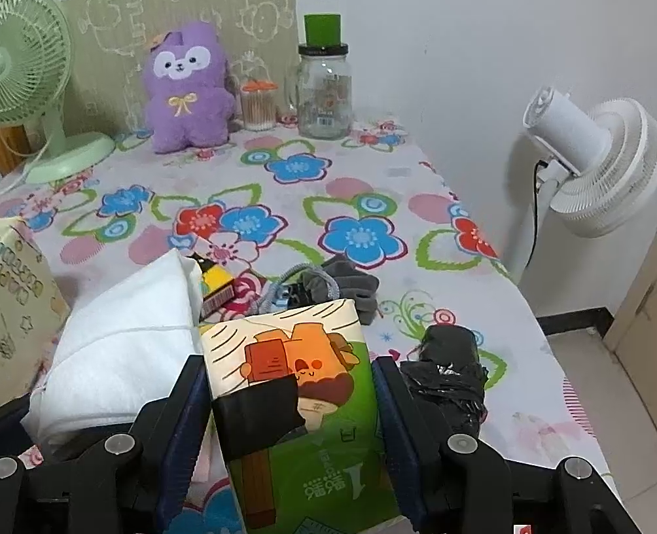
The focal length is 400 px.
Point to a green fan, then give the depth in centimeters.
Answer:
[12,72], 36.4 centimeters

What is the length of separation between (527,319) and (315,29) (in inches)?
17.86

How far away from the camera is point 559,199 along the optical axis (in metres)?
0.658

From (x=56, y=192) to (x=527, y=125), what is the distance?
0.772 m

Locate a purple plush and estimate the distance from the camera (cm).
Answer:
[186, 88], 52.5 cm

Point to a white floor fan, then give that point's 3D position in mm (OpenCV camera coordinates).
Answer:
[595,163], at (478, -179, 586)

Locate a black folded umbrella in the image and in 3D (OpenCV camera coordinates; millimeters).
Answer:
[447, 379], at (69, 64, 218)

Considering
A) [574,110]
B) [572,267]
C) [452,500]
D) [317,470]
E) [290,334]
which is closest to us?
[452,500]

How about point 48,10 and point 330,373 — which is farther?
point 48,10

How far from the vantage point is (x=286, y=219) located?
0.402 meters

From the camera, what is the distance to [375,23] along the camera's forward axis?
605mm

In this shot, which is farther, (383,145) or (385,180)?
(383,145)

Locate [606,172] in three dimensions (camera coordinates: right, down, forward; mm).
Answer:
(480, -158, 558)

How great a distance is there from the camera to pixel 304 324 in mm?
120

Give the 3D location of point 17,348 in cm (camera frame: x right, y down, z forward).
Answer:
(-21.1, 5.7, 21.1)

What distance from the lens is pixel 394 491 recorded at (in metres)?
0.085

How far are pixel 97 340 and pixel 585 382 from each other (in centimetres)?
136.1

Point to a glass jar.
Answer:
[324,91]

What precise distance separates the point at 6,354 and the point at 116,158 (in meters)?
0.449

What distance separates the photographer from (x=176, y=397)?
92 millimetres

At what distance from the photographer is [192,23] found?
1.835ft

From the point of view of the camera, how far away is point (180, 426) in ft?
0.270
